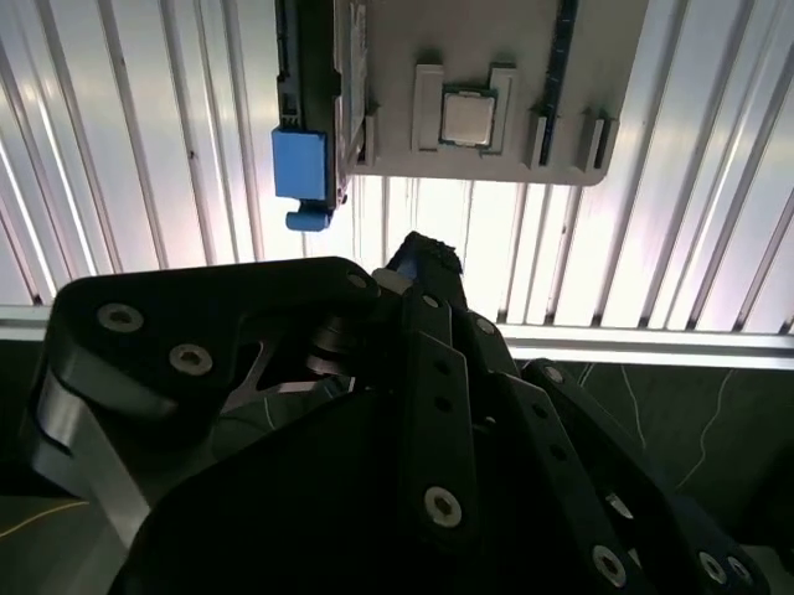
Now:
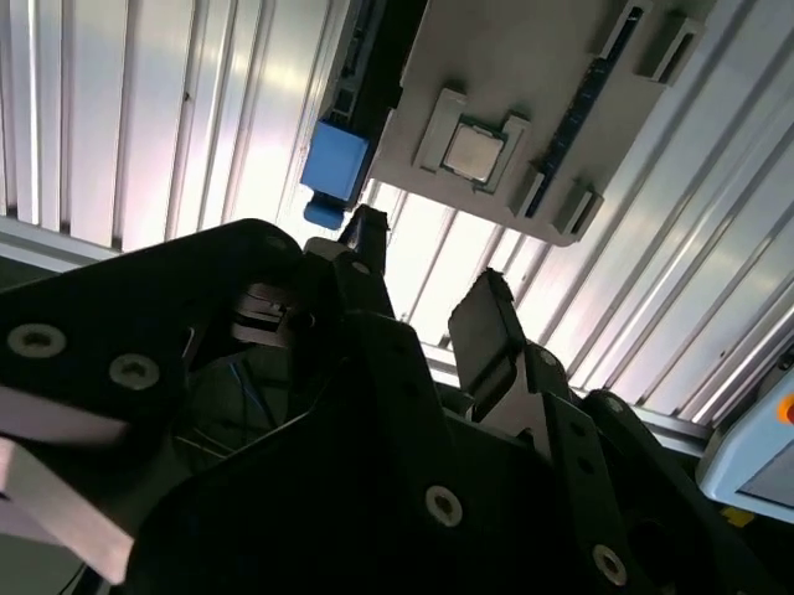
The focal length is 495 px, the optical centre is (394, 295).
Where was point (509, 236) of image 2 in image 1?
[533, 191]
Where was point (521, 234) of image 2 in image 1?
[546, 185]
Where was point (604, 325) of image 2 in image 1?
[668, 254]
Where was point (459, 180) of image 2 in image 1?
[463, 150]
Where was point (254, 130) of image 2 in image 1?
[258, 165]
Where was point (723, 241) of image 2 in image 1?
[778, 128]
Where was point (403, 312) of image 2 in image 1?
hidden
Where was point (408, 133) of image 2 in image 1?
[398, 120]
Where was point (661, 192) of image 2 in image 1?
[687, 94]
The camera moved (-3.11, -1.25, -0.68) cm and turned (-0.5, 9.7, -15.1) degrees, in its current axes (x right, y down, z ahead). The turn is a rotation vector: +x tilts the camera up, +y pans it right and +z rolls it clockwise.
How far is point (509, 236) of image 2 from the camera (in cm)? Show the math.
Same point in image 1: (533, 191)
Lens distortion: small
With the camera's turn undone = (533, 191) rotated by (0.5, -9.7, 15.1) degrees = (469, 218)
Disparity in x = 469 − 509 = -40 px
Pixels from centre = 469 − 394 = 75 px
Depth = (focal length × move right − pixels from centre × move ahead) / disparity = (495 × (-3.11) − 75 × (-0.68)) / (-40) = (-1539.45 − (-51)) / (-40) = -1488.45 / (-40) = 37.2 cm
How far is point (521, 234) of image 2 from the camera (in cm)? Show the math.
Same point in image 1: (546, 185)
Lens distortion: small
With the camera's turn undone = (546, 185) rotated by (0.5, -9.7, 15.1) degrees = (482, 216)
Disparity in x = 482 − 521 = -39 px
Pixels from centre = 482 − 394 = 88 px
Depth = (focal length × move right − pixels from centre × move ahead) / disparity = (495 × (-3.11) − 88 × (-0.68)) / (-39) = (-1539.45 − (-59.84)) / (-39) = -1479.61 / (-39) = 37.9 cm
